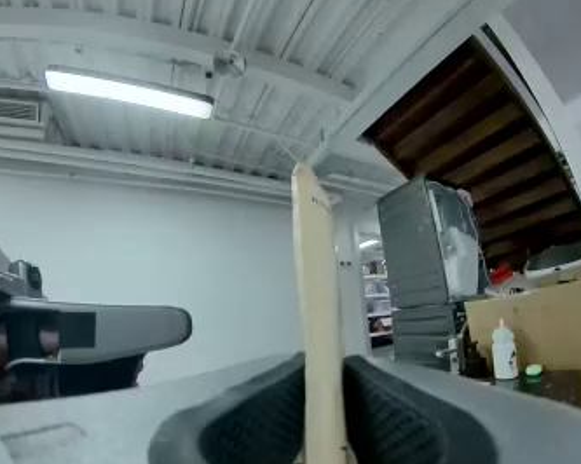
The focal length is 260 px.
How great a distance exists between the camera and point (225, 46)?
1.581m

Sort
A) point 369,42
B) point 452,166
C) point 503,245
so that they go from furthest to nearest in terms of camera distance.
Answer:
point 503,245 > point 452,166 > point 369,42

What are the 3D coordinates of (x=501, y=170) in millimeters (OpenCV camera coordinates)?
(1974, -574, 1974)

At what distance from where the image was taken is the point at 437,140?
209.5 cm

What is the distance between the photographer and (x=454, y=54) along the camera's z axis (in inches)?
59.79

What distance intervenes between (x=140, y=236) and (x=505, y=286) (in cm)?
302.8

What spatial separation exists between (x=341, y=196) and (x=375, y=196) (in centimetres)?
56.9

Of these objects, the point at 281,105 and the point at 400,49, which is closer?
the point at 400,49

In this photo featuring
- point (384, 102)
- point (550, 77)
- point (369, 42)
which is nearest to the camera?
point (550, 77)

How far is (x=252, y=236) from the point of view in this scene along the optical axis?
10.233 feet

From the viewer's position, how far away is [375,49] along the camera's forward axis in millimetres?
1665

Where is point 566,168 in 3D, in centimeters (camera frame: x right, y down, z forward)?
(237.3, -53.4, 152.7)

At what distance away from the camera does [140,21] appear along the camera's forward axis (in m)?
1.355

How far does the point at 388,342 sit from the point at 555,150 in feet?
16.815

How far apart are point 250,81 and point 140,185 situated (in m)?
1.668

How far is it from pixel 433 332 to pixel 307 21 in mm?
2170

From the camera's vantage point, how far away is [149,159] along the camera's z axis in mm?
2405

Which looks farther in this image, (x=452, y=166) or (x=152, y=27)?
(x=452, y=166)

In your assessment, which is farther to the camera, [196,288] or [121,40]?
[196,288]

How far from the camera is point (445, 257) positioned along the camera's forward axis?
4.703ft

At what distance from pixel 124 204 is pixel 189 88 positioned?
1411mm

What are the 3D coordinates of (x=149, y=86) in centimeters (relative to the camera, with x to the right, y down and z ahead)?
(-96.5, -95.1, 153.6)

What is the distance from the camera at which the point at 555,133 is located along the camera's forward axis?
0.802 m
